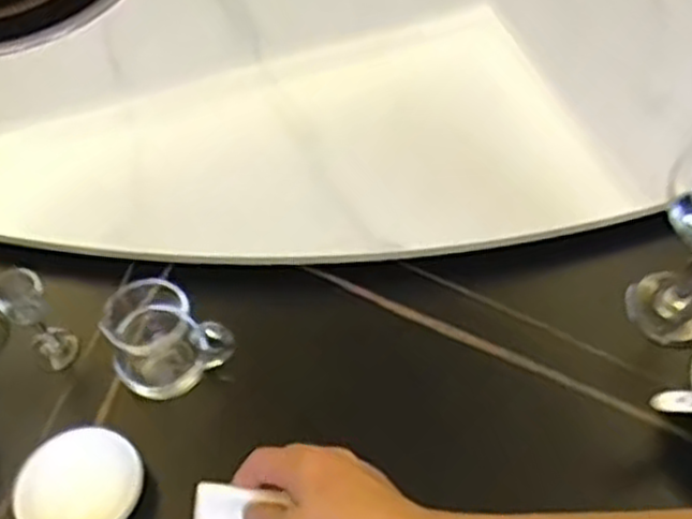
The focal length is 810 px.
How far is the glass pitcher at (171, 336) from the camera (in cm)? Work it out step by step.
Edge pixels: (112, 294), (200, 381)
Physical span ~ 8.5 cm
Span in pixels = sqrt((200 - 112)**2 + (381 - 294)**2) = 124 px
Depth = focal length * physical span / span in pixels = 810 * 8.5 / 124 = 55.5 cm
